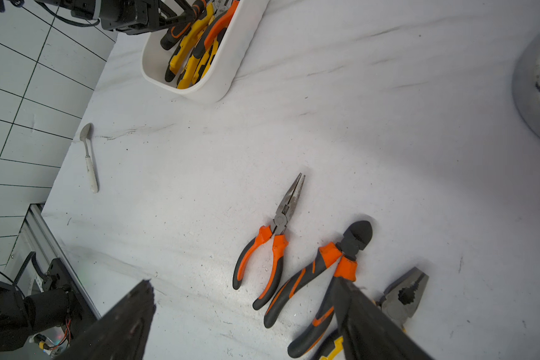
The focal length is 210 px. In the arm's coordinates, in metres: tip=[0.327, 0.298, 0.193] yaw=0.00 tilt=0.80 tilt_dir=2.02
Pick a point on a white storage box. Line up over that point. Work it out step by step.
White storage box: pixel (210, 88)
Going straight down, the gripper lands at: (305, 252)
Error right in the picture ~ -0.114 m
Error up in the picture ~ 0.207 m
Picture right, in the arm's axes = (cos(yaw), sin(yaw)) = (cos(0.00), sin(0.00)) = (1.000, 0.000)
Picture up, in the arm's axes = (-sin(yaw), cos(yaw)) = (0.000, 1.000)
Move = error right * picture right + error up * picture up = -0.114 * (1.000, 0.000) + 0.207 * (0.000, 1.000) = (-0.114, 0.207) m
New position = tip + move = (0.327, 0.298) + (-0.114, 0.207) = (0.213, 0.505) m
Length of the move = sqrt((-0.114)**2 + 0.207**2) = 0.236 m
Lined up before the move (within 0.02 m)? 0.236 >= 0.02, so no
